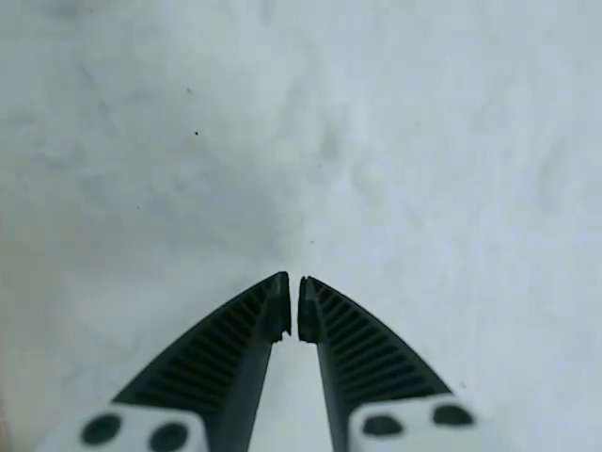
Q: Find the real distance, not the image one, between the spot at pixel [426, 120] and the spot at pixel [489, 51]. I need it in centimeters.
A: Approx. 2.5 centimetres.
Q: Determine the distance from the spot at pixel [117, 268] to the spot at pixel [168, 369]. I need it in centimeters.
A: Approx. 6.2 centimetres.
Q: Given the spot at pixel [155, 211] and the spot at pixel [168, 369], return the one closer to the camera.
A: The spot at pixel [168, 369].
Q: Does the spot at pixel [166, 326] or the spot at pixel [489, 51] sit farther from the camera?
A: The spot at pixel [166, 326].
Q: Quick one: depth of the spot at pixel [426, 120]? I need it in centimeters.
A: Approx. 12.6 centimetres.
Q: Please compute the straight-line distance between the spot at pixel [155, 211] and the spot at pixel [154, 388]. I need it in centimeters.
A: Approx. 6.4 centimetres.
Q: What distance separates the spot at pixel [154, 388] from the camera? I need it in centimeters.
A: Approx. 8.5 centimetres.
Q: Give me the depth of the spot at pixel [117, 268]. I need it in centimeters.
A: Approx. 13.9 centimetres.
